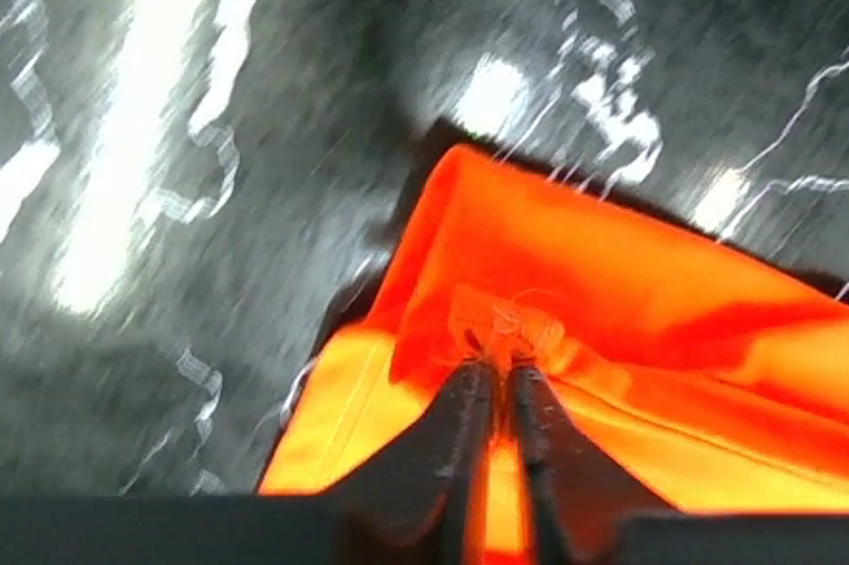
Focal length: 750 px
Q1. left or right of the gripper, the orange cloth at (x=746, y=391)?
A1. Right

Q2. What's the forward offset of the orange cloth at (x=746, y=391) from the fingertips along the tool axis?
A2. 42 mm

